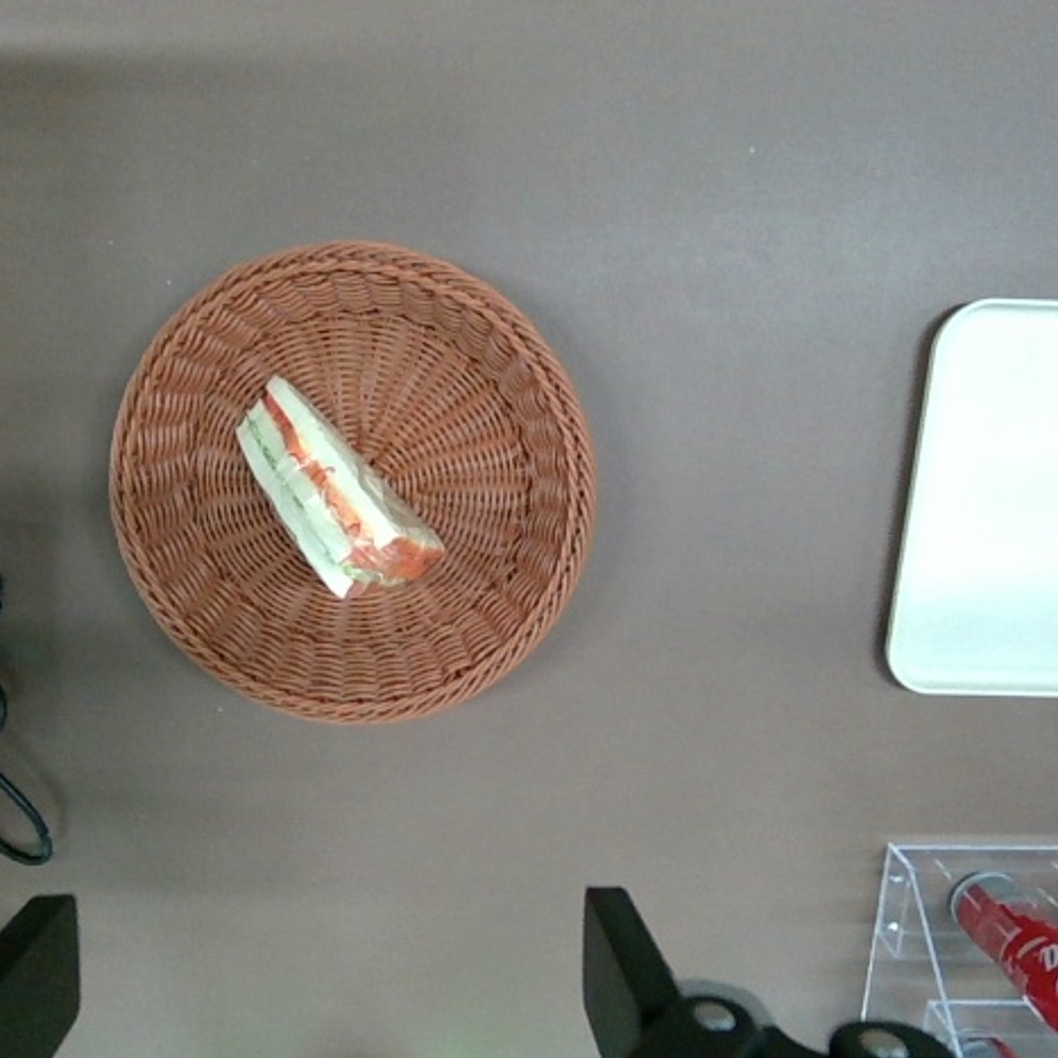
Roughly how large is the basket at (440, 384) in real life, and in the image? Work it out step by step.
True size ~ 29.3 cm
Edge pixels: (112, 482), (594, 482)
Apparent size = 594 - 112 = 482 px
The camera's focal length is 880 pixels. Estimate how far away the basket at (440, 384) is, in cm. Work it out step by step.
Depth = focal length * true size / apparent size = 880 * 29.3 / 482 = 53.5 cm
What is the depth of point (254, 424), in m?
0.536
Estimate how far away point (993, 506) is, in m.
0.590
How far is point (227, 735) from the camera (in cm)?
63.3
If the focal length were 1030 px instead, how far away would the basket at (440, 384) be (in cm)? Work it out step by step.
Depth = focal length * true size / apparent size = 1030 * 29.3 / 482 = 62.6 cm
